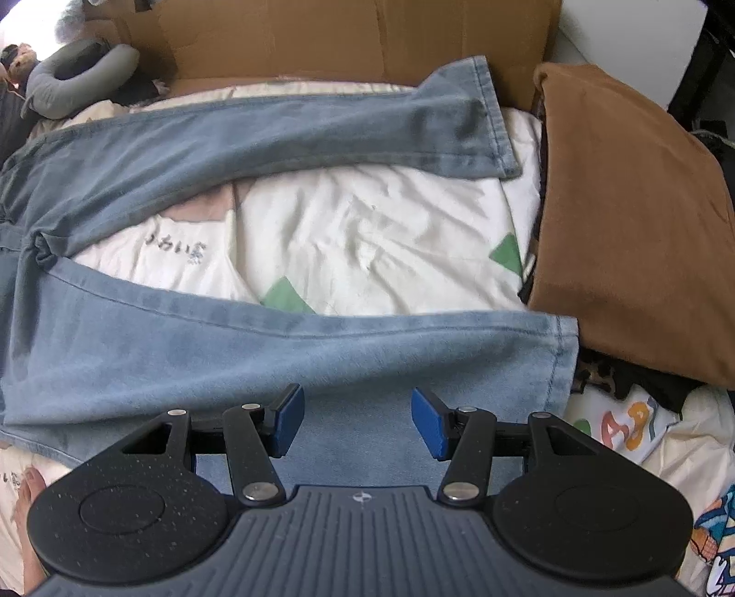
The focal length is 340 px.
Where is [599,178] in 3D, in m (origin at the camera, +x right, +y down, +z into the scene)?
(0.191, -0.111, 0.217)

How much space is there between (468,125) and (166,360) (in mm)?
401

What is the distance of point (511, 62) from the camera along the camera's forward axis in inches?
13.66

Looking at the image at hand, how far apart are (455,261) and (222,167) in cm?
27.4

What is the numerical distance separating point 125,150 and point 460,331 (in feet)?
1.851

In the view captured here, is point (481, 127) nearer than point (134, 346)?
No

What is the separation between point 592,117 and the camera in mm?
223

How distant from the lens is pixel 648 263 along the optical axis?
0.664ft

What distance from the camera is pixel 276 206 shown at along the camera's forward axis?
0.346 metres

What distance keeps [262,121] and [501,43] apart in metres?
0.350

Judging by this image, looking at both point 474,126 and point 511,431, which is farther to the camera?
point 474,126

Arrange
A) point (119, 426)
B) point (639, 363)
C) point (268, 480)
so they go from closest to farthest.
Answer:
1. point (268, 480)
2. point (639, 363)
3. point (119, 426)

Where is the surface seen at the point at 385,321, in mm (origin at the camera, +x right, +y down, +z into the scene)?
(16, 5, 263)

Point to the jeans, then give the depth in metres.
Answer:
(229, 348), 0.274 metres

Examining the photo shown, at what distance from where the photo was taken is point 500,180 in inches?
13.49

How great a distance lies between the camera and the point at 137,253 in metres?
0.341

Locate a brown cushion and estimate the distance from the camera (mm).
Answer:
(633,220), 209 mm

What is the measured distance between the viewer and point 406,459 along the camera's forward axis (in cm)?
23.4

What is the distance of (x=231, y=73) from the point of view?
1.782 feet
